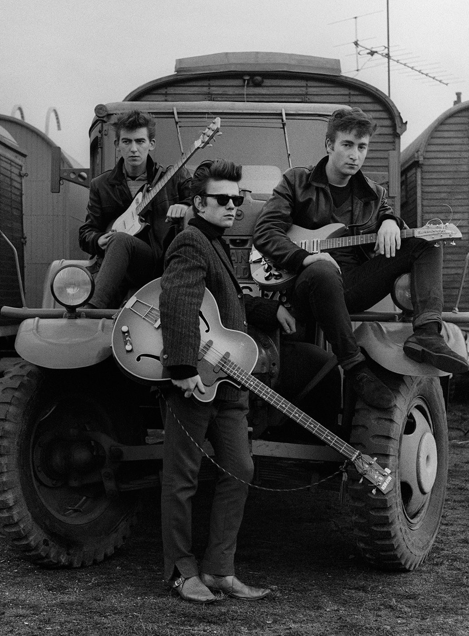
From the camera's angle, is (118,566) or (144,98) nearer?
(118,566)

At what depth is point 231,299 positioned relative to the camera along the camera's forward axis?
12.0 feet

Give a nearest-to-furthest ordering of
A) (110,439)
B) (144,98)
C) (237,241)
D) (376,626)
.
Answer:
(376,626) < (110,439) < (237,241) < (144,98)

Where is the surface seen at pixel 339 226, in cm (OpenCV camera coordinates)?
(50, -44, 410)

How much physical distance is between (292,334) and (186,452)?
95cm

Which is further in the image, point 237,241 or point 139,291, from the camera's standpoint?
point 237,241

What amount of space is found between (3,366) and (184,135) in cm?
929

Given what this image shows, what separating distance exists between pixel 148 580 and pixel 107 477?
1.72 ft

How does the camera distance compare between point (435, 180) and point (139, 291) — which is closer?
point (139, 291)

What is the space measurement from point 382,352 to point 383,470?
0.53 metres

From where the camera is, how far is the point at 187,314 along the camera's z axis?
3403 millimetres

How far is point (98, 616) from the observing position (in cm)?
323

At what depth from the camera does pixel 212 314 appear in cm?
356

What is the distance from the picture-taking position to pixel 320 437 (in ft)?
12.0

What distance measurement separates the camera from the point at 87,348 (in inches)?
149

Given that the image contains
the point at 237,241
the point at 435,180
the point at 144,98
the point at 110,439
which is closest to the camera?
the point at 110,439

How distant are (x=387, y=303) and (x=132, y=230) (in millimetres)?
1544

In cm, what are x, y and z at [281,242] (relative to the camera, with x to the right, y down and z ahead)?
(21, -35, 395)

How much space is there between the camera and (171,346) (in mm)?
3376

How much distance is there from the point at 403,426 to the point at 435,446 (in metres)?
0.46

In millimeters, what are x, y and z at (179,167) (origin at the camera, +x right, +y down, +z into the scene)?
(-287, -789, 4498)

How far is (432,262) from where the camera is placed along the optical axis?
12.7 ft

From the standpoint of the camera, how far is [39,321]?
3.96 meters
